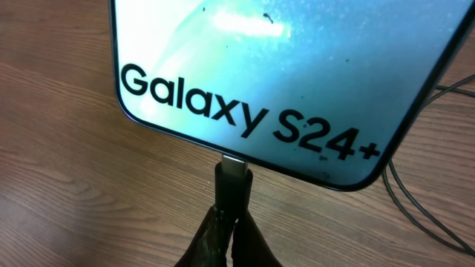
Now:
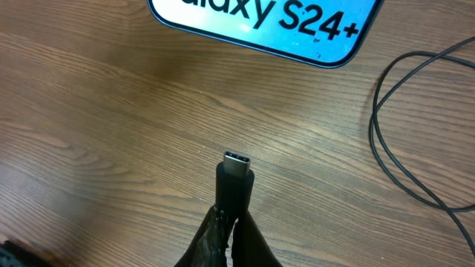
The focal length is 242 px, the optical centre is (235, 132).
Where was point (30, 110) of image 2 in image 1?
[36, 144]
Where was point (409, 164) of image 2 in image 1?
[427, 202]
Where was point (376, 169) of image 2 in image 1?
[392, 207]
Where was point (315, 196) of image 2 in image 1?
[327, 236]
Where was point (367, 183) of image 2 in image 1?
[383, 223]
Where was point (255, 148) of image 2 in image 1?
[262, 184]
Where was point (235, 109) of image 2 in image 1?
hidden
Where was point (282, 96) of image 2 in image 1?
hidden
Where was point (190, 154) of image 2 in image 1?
[194, 190]
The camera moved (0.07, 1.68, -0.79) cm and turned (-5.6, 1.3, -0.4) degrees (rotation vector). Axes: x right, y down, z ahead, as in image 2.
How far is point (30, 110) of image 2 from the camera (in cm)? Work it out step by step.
Match in image 1: (36, 144)
Lens distortion: small
Corrected for the turn = (36, 144) rotated by (5.6, -1.3, 0.4) degrees = (27, 119)
Shift in y = 119 - 110 = 9 px, too small to triangulate
Depth: about 46.2 cm
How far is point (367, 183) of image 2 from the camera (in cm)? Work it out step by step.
Match in image 1: (383, 223)
Lens distortion: small
Corrected for the turn = (383, 223) rotated by (5.6, -1.3, 0.4) degrees = (371, 197)
Shift in y = 197 - 183 = 14 px
Pixels from centre = 197 - 132 = 65 px
Depth = (focal length * move down - pixels from centre * move ahead) / shift = (242 * 1.68 - 65 * (-0.79)) / 14 = (406.56 - (-51.35)) / 14 = 457.91 / 14 = 32.7 cm
